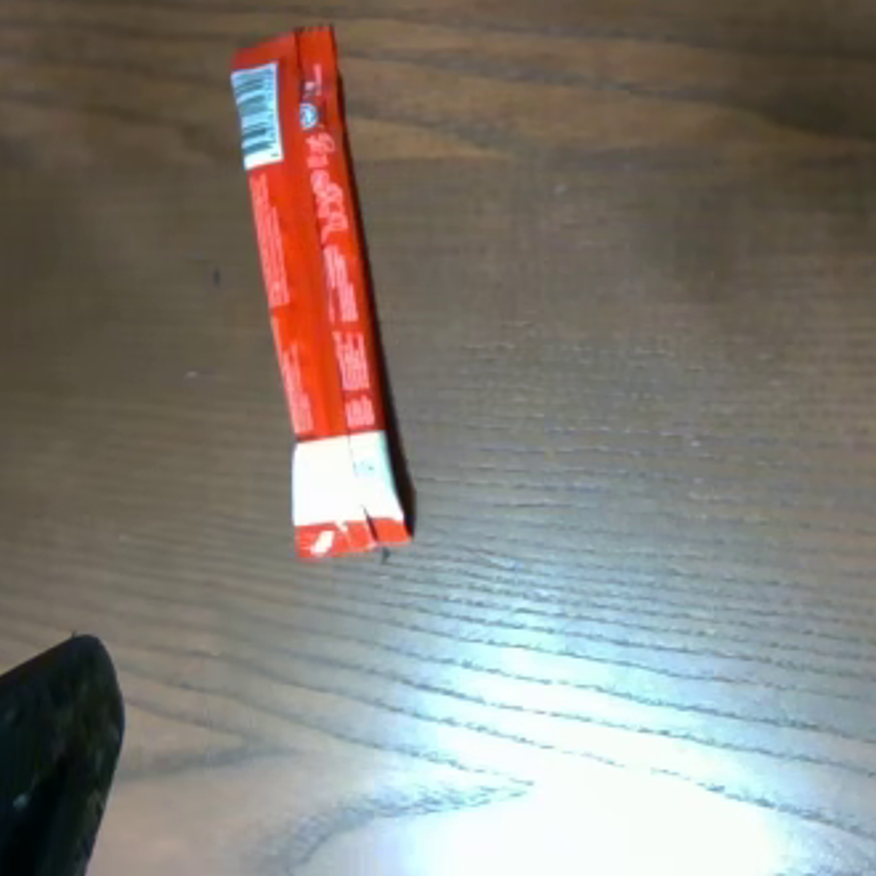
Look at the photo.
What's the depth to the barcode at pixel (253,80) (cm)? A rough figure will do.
approximately 26 cm
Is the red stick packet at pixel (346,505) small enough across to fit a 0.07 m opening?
yes
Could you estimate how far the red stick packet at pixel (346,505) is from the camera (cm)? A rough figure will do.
approximately 25 cm
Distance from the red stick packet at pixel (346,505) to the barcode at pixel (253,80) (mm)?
approximately 132 mm
